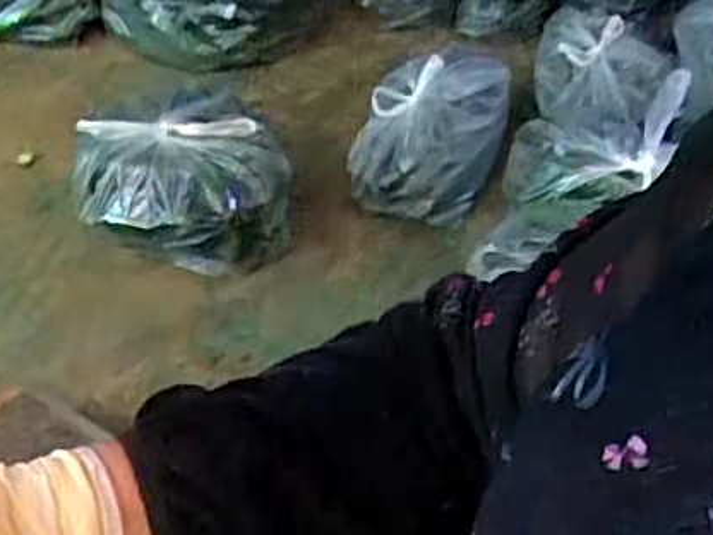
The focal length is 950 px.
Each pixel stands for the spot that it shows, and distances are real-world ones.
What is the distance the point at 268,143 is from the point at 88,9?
52.8 centimetres

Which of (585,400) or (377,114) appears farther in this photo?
(377,114)

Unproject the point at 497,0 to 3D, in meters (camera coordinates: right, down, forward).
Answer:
(0.263, -0.495, 1.755)

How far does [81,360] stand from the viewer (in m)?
1.214

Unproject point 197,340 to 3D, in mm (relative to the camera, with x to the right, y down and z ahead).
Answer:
(-215, 99, 1294)

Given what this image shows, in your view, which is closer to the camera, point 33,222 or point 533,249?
point 533,249

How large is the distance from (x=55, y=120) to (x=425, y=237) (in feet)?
1.992

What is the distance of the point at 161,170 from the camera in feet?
4.141

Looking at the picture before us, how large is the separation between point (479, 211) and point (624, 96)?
0.309 metres

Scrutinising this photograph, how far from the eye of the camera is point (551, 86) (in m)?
1.463

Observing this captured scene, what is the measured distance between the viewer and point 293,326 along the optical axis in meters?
1.373

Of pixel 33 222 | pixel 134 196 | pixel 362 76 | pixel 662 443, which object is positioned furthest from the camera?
pixel 362 76

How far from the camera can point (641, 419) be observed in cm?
26.0

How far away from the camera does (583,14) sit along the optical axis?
1.650 metres

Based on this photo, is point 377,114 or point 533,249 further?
point 377,114

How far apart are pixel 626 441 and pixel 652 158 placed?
41.36 inches

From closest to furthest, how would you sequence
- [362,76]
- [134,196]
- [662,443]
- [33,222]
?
1. [662,443]
2. [134,196]
3. [33,222]
4. [362,76]

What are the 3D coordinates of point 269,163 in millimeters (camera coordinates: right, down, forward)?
(-123, -148, 1355)

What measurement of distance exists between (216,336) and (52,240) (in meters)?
0.325

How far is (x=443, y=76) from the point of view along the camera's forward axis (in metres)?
1.448

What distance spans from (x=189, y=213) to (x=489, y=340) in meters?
0.904

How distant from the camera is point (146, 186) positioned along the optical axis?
4.135 feet

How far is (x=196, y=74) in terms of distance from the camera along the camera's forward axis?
1755 mm
